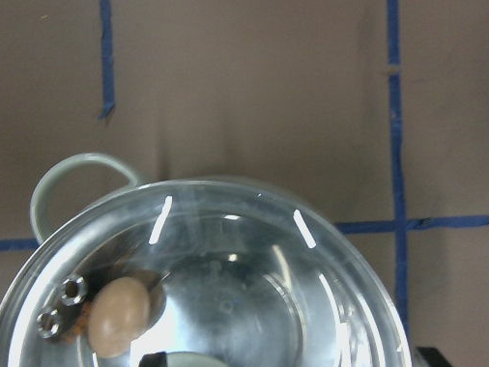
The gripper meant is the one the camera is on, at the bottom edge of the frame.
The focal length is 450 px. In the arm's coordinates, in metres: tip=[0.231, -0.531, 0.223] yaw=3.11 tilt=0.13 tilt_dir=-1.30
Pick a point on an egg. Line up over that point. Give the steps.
Egg: at (120, 309)
Where the gripper would land: (280, 284)
Offset right in the picture: about -0.113 m
Offset up in the picture: about -0.012 m
Picture right, in the arm's axes = (cos(yaw), sin(yaw)) = (cos(3.11), sin(3.11)) = (-1.000, 0.032)
Picture up, in the arm's axes = (-sin(yaw), cos(yaw)) = (-0.032, -1.000)
Move = offset right * picture right + offset up * picture up = -0.113 * (-1.000, 0.032) + (-0.012) * (-0.032, -1.000) = (0.113, 0.008) m
New position = tip + move = (0.231, -0.531) + (0.113, 0.008) = (0.344, -0.523) m
Length of the move = sqrt(0.113^2 + 0.008^2) = 0.113 m
Lined up before the move (within 0.02 m)? 0.113 >= 0.02, so no
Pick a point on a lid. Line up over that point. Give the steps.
Lid: at (225, 272)
Where the gripper would land: (280, 284)
Offset right in the picture: about -0.042 m
Offset up in the picture: about 0.010 m
Picture right, in the arm's axes = (cos(yaw), sin(yaw)) = (cos(3.11), sin(3.11)) = (-1.000, 0.032)
Picture up, in the arm's axes = (-sin(yaw), cos(yaw)) = (-0.032, -1.000)
Move = offset right * picture right + offset up * picture up = -0.042 * (-1.000, 0.032) + 0.010 * (-0.032, -1.000) = (0.042, -0.011) m
New position = tip + move = (0.231, -0.531) + (0.042, -0.011) = (0.273, -0.542) m
Length of the move = sqrt(0.042^2 + (-0.011)^2) = 0.043 m
Lined up before the move (within 0.02 m)? 0.043 >= 0.02, so no
